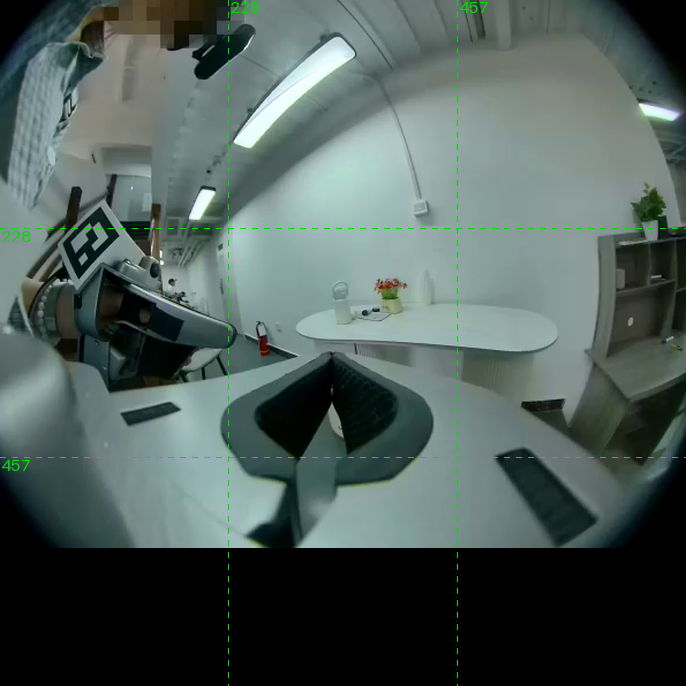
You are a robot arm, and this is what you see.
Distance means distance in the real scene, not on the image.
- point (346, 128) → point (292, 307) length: 1.79 m
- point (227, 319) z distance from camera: 3.35 m
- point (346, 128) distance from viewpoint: 1.22 m
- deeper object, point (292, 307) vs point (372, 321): point (292, 307)
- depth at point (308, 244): 1.58 m
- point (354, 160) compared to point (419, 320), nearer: point (419, 320)
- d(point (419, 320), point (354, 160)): 1.20 m
